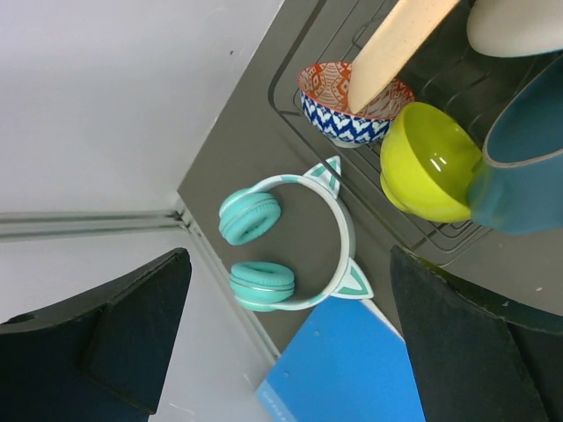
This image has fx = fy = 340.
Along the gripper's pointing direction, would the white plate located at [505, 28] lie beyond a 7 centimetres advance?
yes
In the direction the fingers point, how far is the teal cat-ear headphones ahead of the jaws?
12.6 centimetres
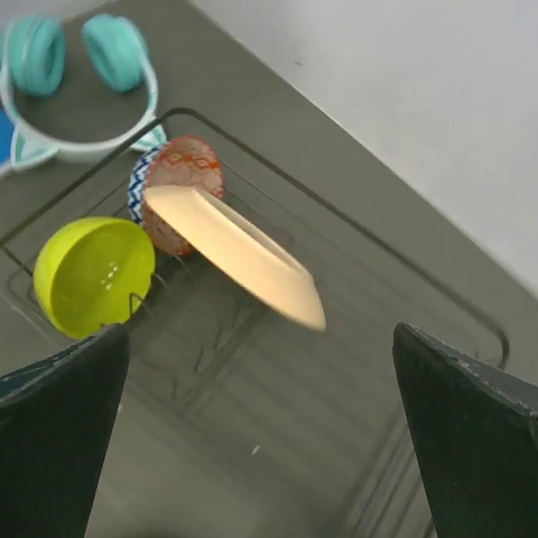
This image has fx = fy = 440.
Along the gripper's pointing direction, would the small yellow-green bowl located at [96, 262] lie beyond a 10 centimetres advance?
yes
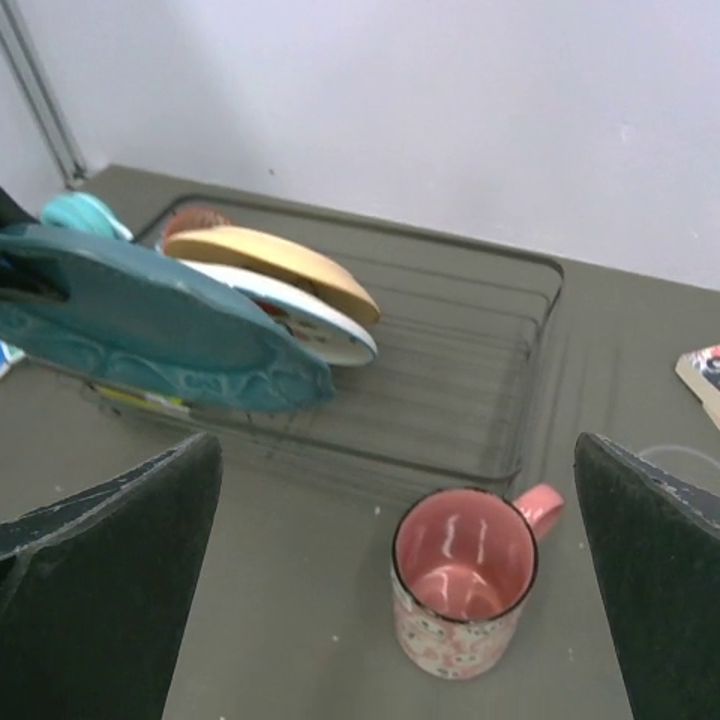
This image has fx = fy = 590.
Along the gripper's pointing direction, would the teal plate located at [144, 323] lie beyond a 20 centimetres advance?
no
